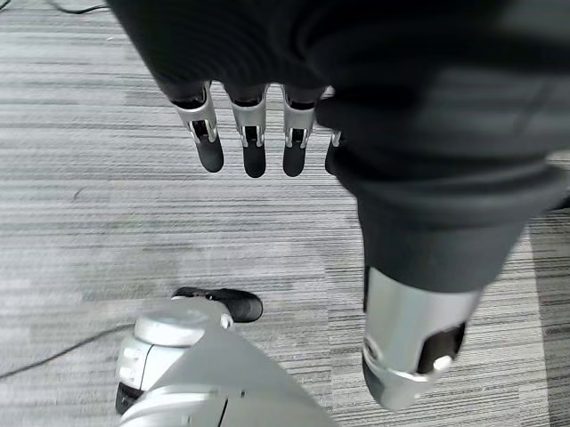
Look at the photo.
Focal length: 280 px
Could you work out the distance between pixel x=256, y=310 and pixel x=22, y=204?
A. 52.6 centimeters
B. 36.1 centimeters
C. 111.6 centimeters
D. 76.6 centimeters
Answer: A
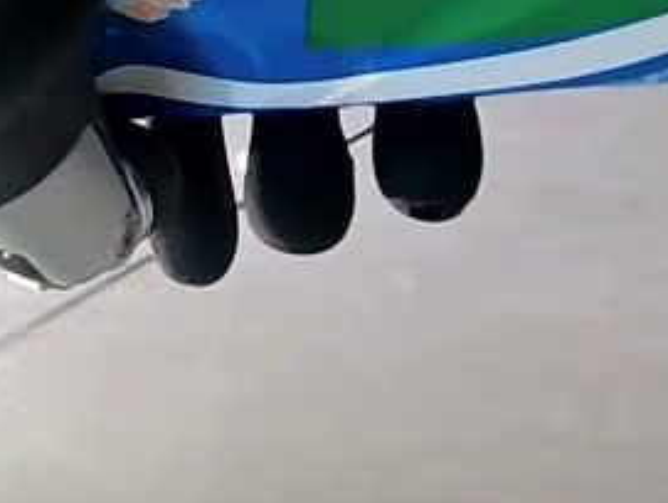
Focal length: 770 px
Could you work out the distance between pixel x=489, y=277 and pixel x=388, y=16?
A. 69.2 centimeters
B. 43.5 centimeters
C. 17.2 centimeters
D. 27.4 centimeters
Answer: A
